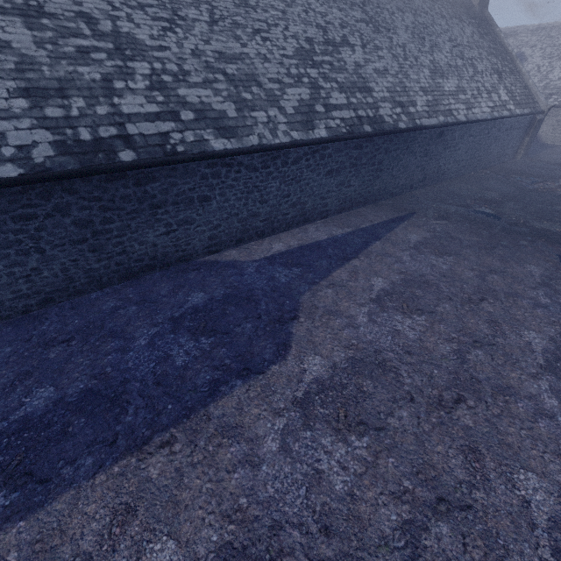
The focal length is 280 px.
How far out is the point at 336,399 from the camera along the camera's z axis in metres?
4.70

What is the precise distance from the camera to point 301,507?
11.5 feet

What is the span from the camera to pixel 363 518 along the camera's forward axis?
342 centimetres

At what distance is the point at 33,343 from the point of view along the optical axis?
5652 mm

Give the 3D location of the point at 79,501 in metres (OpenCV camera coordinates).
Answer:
(-2.53, 2.79, 3.53)

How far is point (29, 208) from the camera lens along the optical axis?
5.52m

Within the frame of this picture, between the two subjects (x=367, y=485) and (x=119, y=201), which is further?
(x=119, y=201)

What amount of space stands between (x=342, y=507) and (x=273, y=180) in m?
7.90

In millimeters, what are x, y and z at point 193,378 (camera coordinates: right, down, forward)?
(-1558, 1746, 5012)

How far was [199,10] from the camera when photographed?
8.35 m

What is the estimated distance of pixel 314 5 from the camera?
10914 millimetres

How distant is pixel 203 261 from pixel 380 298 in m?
5.01

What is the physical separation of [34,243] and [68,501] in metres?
4.90

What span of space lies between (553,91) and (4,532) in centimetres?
3926

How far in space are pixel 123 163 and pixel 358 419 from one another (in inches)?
264

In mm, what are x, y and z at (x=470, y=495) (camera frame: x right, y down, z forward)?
(2446, 2774, 3615)

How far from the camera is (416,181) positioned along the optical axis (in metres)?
13.6

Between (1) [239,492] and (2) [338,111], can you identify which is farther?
(2) [338,111]

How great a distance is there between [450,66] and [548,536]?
1857cm

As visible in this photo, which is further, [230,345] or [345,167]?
[345,167]

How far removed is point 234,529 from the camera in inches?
131

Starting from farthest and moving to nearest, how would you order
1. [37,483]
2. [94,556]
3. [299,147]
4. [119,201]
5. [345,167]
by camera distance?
1. [345,167]
2. [299,147]
3. [119,201]
4. [37,483]
5. [94,556]

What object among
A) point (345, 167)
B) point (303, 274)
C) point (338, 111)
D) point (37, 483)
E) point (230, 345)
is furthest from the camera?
point (345, 167)
